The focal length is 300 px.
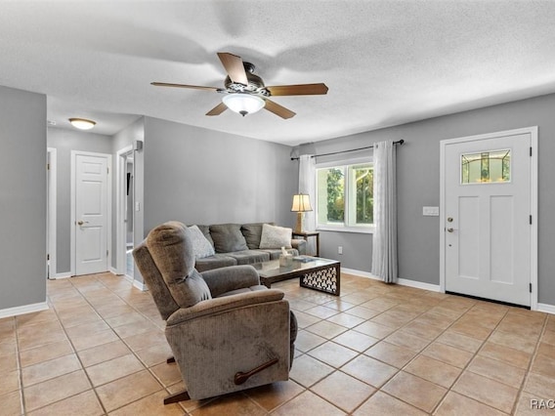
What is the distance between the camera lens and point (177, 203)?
4.54m

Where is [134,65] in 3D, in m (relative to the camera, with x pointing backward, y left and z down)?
(-2.76, 1.30, -1.30)

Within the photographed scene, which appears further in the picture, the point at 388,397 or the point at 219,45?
the point at 219,45

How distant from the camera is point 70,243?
16.7 ft

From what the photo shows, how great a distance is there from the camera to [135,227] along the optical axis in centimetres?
446

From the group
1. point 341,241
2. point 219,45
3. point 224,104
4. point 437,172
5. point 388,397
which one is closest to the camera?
point 388,397

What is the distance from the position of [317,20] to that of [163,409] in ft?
8.70

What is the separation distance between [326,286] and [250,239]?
1.57 m

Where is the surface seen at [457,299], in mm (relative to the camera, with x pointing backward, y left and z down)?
(-3686, -2314, 1172)

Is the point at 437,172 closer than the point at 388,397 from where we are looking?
No

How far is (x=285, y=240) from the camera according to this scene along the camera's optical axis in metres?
5.01

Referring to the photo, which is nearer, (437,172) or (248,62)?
(248,62)

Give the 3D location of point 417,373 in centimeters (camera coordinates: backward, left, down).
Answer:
(-206, -100, 118)

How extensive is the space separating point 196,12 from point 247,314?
1.95 meters

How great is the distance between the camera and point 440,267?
401cm

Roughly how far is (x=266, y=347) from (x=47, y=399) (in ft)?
4.56

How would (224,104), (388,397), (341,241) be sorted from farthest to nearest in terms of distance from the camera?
1. (341,241)
2. (224,104)
3. (388,397)

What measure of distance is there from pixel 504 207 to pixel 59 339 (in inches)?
194

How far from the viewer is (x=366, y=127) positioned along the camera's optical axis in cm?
470

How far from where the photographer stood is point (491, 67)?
260 centimetres

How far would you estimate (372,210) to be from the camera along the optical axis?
5010mm

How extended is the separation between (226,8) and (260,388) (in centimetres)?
247

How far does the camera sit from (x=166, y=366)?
222 centimetres
